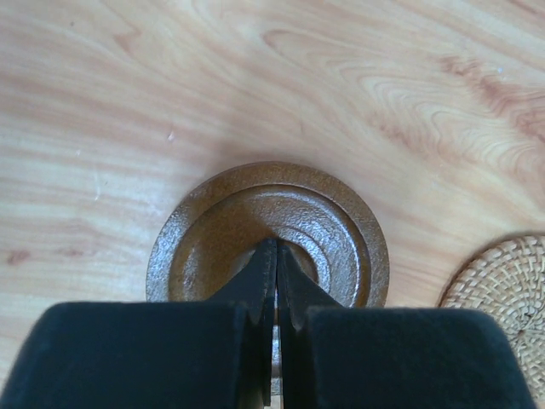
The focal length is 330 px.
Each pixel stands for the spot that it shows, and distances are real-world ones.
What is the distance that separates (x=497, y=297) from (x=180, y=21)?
0.675ft

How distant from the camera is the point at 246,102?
0.470 feet

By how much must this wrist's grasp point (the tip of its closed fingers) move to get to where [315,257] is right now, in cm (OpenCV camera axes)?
(1.8, 0.5, 0.4)

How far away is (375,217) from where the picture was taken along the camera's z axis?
6.14 inches

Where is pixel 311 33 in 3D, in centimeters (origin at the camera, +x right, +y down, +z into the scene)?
(1.4, -7.5, 14.2)

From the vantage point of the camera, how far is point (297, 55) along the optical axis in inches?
5.63

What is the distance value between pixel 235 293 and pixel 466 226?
0.139m

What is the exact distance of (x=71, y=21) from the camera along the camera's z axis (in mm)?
127

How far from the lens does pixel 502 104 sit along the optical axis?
0.535ft

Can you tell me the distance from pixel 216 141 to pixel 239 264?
0.181ft

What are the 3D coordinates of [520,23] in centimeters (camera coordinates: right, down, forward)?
(11.6, -8.8, 15.7)

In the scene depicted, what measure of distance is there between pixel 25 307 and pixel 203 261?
8.0cm

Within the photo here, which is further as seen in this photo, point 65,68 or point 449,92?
point 449,92

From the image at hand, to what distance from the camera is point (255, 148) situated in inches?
5.81

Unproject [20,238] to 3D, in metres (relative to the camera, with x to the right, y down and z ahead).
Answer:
(-0.108, 0.013, 0.138)

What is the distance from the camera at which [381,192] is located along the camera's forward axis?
0.161 meters

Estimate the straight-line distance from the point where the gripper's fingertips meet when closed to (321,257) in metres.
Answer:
0.022

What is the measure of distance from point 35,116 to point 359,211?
141 mm

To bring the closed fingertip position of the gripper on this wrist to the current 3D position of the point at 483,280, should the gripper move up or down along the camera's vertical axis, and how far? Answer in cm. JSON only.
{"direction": "down", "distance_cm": 2.0}

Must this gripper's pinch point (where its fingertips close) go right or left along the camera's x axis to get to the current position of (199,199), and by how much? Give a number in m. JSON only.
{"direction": "left", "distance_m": 0.033}

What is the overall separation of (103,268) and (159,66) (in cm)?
9.0

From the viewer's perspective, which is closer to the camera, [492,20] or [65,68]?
[65,68]

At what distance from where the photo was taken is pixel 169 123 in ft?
0.458

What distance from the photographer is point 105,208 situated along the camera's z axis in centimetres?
14.1
